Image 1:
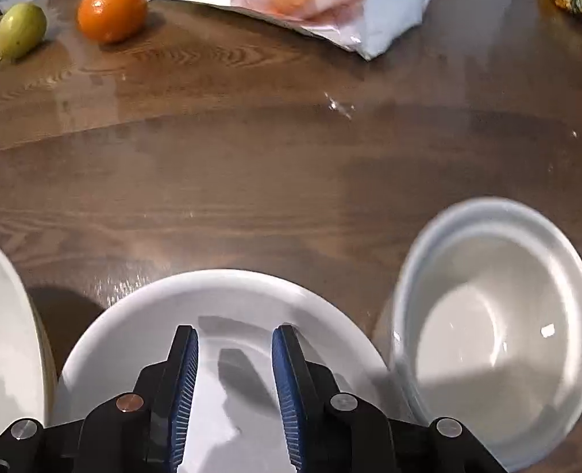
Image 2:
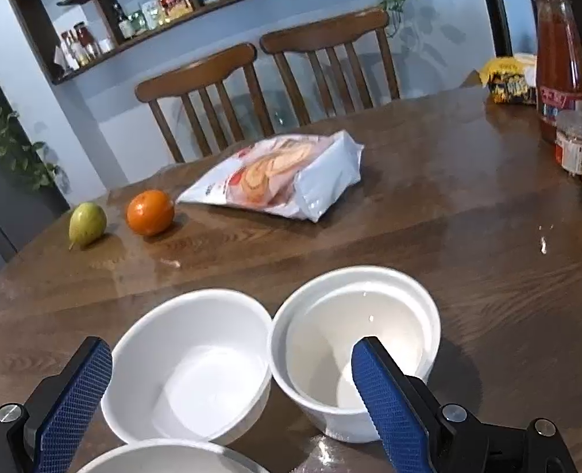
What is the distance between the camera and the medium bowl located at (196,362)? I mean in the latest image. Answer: 23.3 centimetres
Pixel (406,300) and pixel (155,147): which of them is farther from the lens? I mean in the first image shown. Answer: pixel (155,147)
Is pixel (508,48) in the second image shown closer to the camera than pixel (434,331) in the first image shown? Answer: no
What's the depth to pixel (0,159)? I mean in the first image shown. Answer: 20.2 centimetres
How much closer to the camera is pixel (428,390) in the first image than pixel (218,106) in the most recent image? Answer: 106.0 centimetres
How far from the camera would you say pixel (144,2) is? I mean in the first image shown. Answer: 23.2 centimetres
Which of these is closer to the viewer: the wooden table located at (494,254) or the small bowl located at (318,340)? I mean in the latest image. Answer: the small bowl
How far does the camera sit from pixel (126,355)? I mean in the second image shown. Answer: 20.9 centimetres
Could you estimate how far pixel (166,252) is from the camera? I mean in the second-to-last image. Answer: 16.8 centimetres
